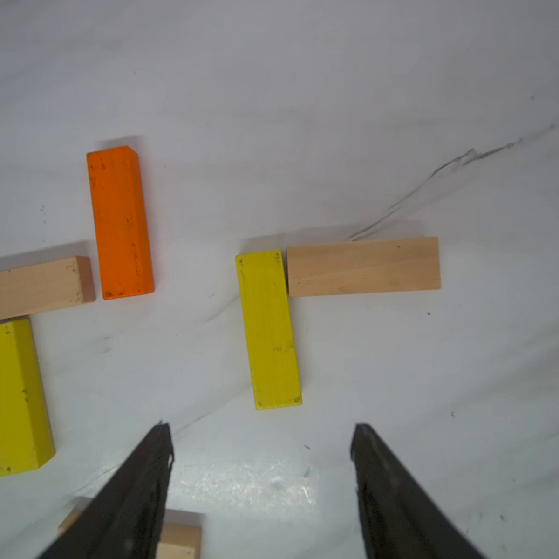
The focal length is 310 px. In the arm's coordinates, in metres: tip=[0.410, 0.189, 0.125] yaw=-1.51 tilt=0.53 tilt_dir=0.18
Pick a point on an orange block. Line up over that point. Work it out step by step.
Orange block: pixel (116, 183)
Where the gripper would land: (272, 370)
Gap right in the picture ≈ -0.099 m
Gap up in the picture ≈ 0.106 m
Picture right, in the arm's axes = (cos(yaw), sin(yaw)) = (cos(-1.51), sin(-1.51)) = (0.061, -0.998)
Picture up, in the arm's axes = (-sin(yaw), cos(yaw)) = (0.998, 0.061)
Move = gap right × picture right + gap up × picture up = -0.099 × (0.061, -0.998) + 0.106 × (0.998, 0.061) = (0.100, 0.105) m
Target = tip + move = (0.410, 0.189) + (0.100, 0.105) = (0.510, 0.294) m
Distance to move = √(0.100² + 0.105²) = 0.145 m
Lined up to begin with (within 0.02 m)? 0.145 ≥ 0.02, so no
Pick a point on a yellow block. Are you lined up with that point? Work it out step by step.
Yellow block: pixel (4, 342)
Where the gripper would land: (272, 370)
Gap right in the picture ≈ -0.170 m
Gap up in the picture ≈ 0.011 m
Picture right, in the arm's axes = (cos(yaw), sin(yaw)) = (cos(-1.51), sin(-1.51)) = (0.061, -0.998)
Picture up, in the arm's axes = (-sin(yaw), cos(yaw)) = (0.998, 0.061)
Move = gap right × picture right + gap up × picture up = -0.170 × (0.061, -0.998) + 0.011 × (0.998, 0.061) = (0.001, 0.170) m
Target = tip + move = (0.410, 0.189) + (0.001, 0.170) = (0.411, 0.359) m
Distance to move = √(0.001² + 0.170²) = 0.170 m
Lined up (within 0.02 m)? 0.170 ≥ 0.02, so no
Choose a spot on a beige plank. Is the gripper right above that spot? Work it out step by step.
Beige plank: pixel (370, 266)
Where the gripper would land: (272, 370)
Gap right in the picture ≈ 0.059 m
Gap up in the picture ≈ 0.058 m
Picture right, in the arm's axes = (cos(yaw), sin(yaw)) = (cos(-1.51), sin(-1.51)) = (0.061, -0.998)
Picture up, in the arm's axes = (-sin(yaw), cos(yaw)) = (0.998, 0.061)
Move = gap right × picture right + gap up × picture up = 0.059 × (0.061, -0.998) + 0.058 × (0.998, 0.061) = (0.061, -0.055) m
Target = tip + move = (0.410, 0.189) + (0.061, -0.055) = (0.471, 0.134) m
Distance to move = √(0.061² + (-0.055)²) = 0.082 m
Lined up (within 0.02 m)? 0.082 ≥ 0.02, so no
